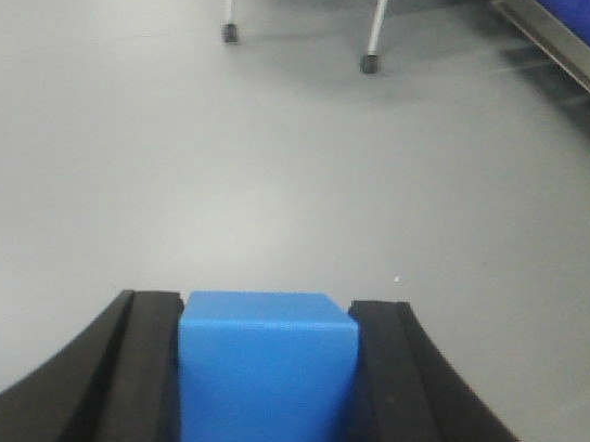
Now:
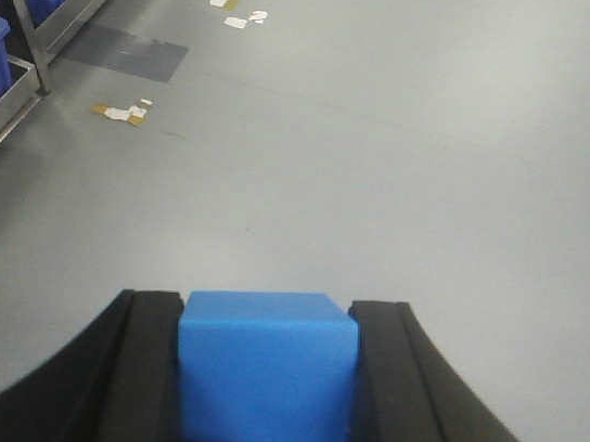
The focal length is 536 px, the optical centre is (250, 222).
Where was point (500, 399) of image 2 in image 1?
[368, 247]
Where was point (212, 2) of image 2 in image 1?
out of view
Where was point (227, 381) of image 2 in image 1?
moved
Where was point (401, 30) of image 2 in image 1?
out of view
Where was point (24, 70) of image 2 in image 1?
out of view
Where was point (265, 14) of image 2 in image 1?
out of view
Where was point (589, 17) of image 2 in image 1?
out of view
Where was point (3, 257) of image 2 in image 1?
out of view
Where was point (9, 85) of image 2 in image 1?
out of view
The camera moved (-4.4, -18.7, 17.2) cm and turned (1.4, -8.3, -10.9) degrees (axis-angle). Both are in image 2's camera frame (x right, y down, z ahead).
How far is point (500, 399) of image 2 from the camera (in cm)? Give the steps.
In image 1: (368, 247)
Lens distortion: small
With the camera's turn undone = (368, 247) rotated by (-1.4, 8.3, 10.9) degrees = (444, 292)
Parallax in y = 292 - 399 = -107 px
Pixels from centre = 292 - 222 = 70 px
Depth = (focal length · move down - pixels from centre · move ahead) / parallax = (536 · (-18.7) - 70 · 17.2) / (-107) = (-10023.2 - 1204) / (-107) = -11227.2 / (-107) = 104.9 cm
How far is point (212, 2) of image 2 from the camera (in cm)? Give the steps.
In image 1: out of view, so can't triangulate
Estimated depth ≈ 177.9 cm
